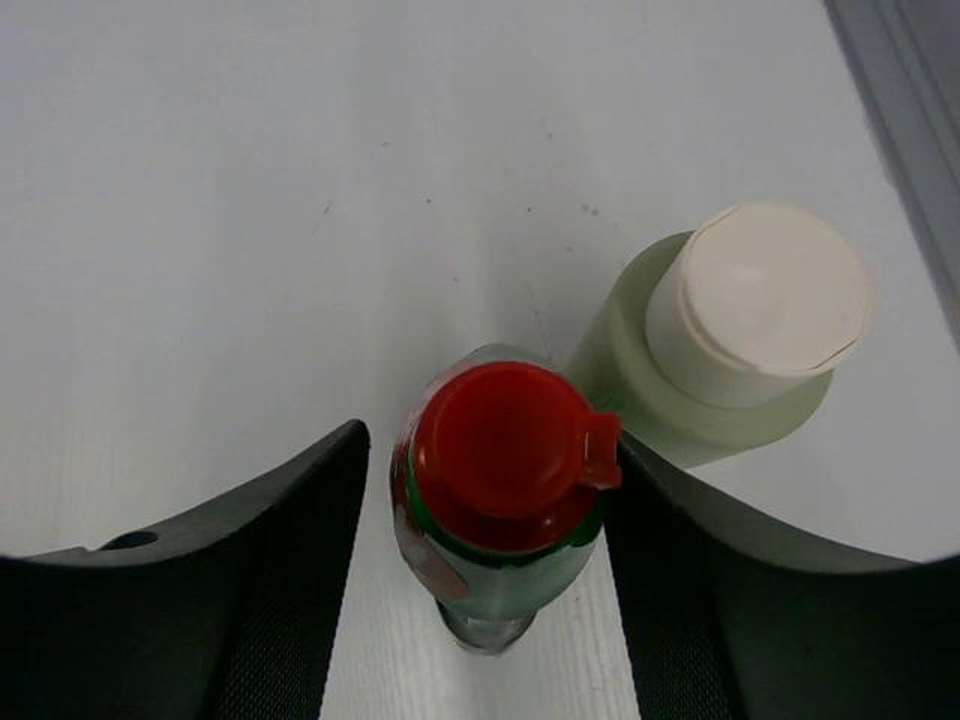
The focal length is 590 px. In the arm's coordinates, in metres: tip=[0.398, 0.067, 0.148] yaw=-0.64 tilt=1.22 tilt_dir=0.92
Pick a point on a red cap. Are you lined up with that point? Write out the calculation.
Red cap: at (507, 438)
Where the gripper would land, going straight down: (482, 431)
Gap right in the picture ≈ 0.005 m
Gap up in the picture ≈ -0.010 m
Picture right, in the arm's axes = (cos(yaw), sin(yaw)) = (cos(-0.64), sin(-0.64)) = (0.802, -0.597)
Picture up, in the arm's axes = (-sin(yaw), cos(yaw)) = (0.597, 0.802)
Move = gap right × picture right + gap up × picture up = 0.005 × (0.802, -0.597) + (-0.010) × (0.597, 0.802) = (-0.002, -0.011) m
New position = tip + move = (0.398, 0.067) + (-0.002, -0.011) = (0.396, 0.056) m
Distance to move = √((-0.002)² + (-0.011)²) = 0.011 m
Lined up (within 0.02 m)? 0.011 < 0.02, so yes
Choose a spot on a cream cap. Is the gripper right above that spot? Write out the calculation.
Cream cap: at (738, 333)
Where the gripper would land, going straight down: (482, 431)
Gap right in the picture ≈ 0.059 m
Gap up in the picture ≈ 0.016 m
Picture right, in the arm's axes = (cos(yaw), sin(yaw)) = (cos(-0.64), sin(-0.64)) = (0.802, -0.597)
Picture up, in the arm's axes = (-sin(yaw), cos(yaw)) = (0.597, 0.802)
Move = gap right × picture right + gap up × picture up = 0.059 × (0.802, -0.597) + 0.016 × (0.597, 0.802) = (0.057, -0.022) m
New position = tip + move = (0.398, 0.067) + (0.057, -0.022) = (0.455, 0.045) m
Distance to move = √(0.057² + (-0.022)²) = 0.061 m
Lined up (within 0.02 m)? 0.061 ≥ 0.02, so no
